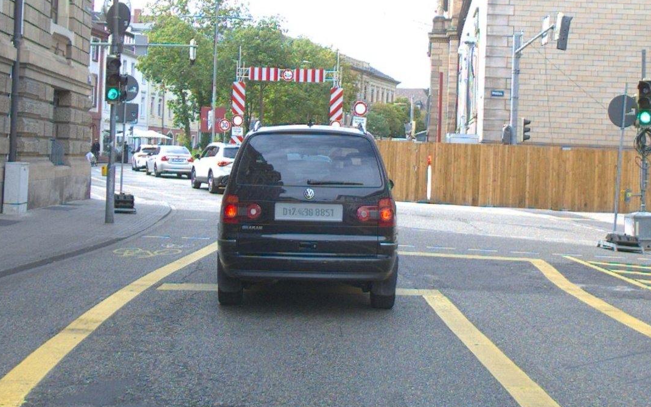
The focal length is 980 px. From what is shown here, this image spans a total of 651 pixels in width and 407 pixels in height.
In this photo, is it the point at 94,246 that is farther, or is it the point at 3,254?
the point at 94,246

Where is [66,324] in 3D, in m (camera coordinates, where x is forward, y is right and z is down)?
(8.52, -2.24, 0.99)

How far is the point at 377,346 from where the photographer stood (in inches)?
306

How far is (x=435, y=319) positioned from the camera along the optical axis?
933cm

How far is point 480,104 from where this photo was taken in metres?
40.2

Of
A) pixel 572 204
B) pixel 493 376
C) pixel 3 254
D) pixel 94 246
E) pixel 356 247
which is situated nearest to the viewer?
pixel 493 376

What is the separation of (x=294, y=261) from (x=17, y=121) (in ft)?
43.1

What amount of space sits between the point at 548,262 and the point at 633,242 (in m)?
4.20

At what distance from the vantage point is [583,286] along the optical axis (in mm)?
11989

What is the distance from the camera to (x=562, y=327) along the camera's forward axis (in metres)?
9.07

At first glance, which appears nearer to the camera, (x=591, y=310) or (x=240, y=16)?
(x=591, y=310)

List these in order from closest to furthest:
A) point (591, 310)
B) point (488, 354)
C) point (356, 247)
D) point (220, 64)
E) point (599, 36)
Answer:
point (488, 354)
point (356, 247)
point (591, 310)
point (599, 36)
point (220, 64)

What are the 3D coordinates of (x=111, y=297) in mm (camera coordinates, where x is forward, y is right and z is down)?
(9922, -2153, 897)

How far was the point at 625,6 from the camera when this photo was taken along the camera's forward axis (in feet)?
124

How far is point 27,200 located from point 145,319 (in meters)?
12.0

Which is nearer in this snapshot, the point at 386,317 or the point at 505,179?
the point at 386,317

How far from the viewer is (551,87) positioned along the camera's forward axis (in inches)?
1494

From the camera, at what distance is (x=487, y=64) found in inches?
1497

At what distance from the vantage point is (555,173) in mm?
32967

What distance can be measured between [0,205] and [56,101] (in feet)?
20.3

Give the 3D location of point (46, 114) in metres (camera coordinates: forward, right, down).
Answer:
(22.06, -6.30, -1.92)

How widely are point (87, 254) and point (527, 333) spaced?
745cm

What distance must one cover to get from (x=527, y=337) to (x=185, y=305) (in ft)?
10.9
